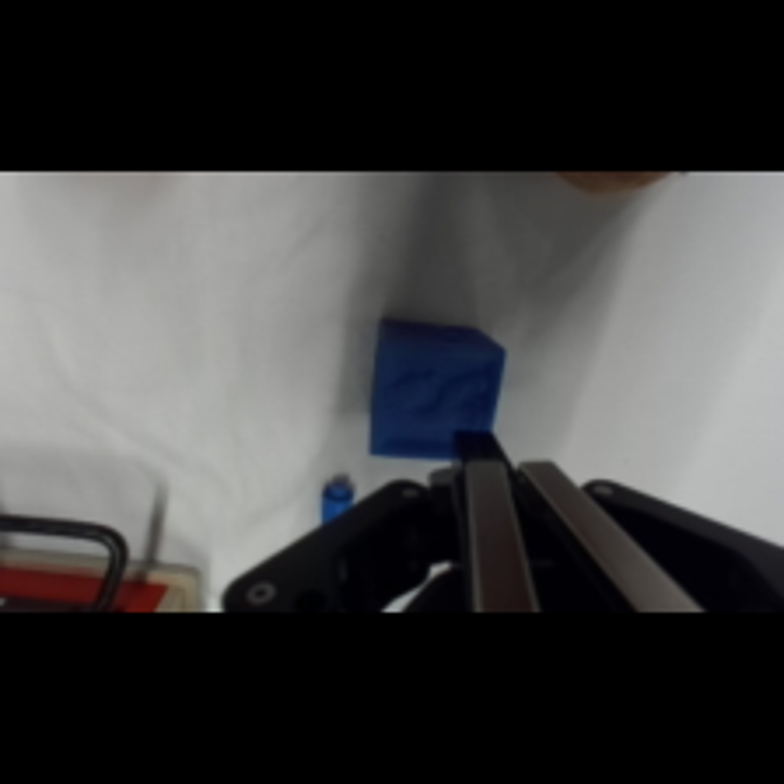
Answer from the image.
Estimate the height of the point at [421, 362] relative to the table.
4.9 cm.
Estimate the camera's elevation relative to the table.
22.5 cm.
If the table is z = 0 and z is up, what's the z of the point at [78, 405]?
0.0 cm.
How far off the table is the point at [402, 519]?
13.4 cm.
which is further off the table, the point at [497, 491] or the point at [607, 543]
The point at [607, 543].
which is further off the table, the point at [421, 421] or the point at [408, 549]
The point at [408, 549].
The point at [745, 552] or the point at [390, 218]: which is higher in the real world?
The point at [745, 552].
